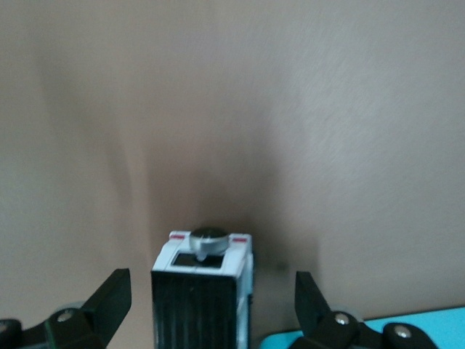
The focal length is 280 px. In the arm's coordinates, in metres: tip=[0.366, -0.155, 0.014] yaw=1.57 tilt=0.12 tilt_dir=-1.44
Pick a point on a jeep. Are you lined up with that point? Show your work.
Jeep: pixel (203, 290)
Where the gripper would land: (215, 278)
Error right in the image ≈ 0.002 m
Error up in the image ≈ 0.013 m, after correcting for the viewing angle (in raw pixels, the point is below the landing spot)
Image right, in the arm's axes = (cos(yaw), sin(yaw)) = (cos(1.57), sin(1.57)) = (0.001, 1.000)
Image up, in the arm's axes = (-sin(yaw), cos(yaw)) = (-1.000, 0.001)
Move = error right * image right + error up * image up = 0.002 * (0.001, 1.000) + 0.013 * (-1.000, 0.001) = (-0.013, 0.002) m
Target = tip + move = (0.366, -0.155) + (-0.013, 0.002) = (0.353, -0.153) m
Distance to move = sqrt((-0.013)^2 + 0.002^2) = 0.013 m
Lined up (within 0.02 m)? 0.013 < 0.02, so yes
